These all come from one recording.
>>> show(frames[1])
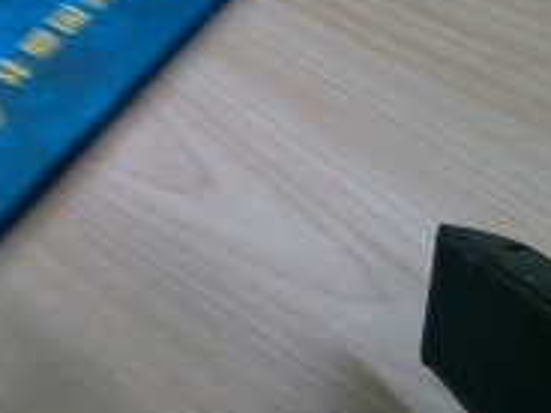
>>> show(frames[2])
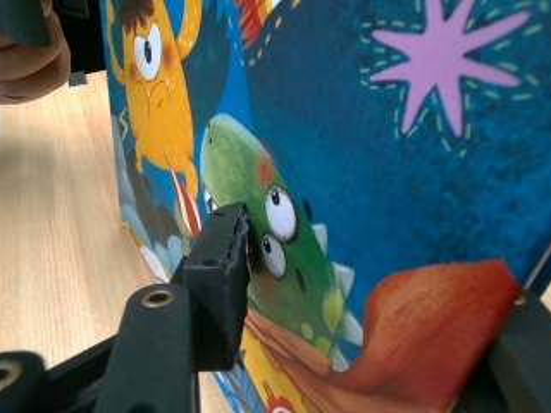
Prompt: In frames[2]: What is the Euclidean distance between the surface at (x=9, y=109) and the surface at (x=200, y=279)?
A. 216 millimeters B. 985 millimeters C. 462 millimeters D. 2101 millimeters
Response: C.

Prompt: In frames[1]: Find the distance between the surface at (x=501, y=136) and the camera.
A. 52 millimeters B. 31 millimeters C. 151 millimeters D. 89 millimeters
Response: C.

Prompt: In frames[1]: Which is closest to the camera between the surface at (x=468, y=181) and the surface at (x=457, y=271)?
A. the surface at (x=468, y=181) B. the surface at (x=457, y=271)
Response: B.

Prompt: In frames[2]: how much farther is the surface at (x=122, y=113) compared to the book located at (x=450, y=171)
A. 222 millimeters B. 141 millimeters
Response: B.

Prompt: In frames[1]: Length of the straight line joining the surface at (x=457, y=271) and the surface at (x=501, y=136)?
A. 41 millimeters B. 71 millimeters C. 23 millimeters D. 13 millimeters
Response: B.

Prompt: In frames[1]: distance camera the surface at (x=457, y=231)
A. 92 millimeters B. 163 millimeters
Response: A.

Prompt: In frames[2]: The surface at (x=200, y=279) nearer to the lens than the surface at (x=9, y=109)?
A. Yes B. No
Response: A.

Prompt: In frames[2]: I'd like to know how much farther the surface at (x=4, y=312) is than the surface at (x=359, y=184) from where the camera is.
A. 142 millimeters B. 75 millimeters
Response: A.

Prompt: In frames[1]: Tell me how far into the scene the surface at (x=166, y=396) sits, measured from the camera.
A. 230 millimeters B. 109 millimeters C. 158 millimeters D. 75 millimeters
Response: B.

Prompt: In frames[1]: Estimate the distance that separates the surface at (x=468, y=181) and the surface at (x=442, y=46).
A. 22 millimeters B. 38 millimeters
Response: B.

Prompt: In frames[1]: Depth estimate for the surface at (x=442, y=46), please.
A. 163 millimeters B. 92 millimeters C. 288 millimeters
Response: A.

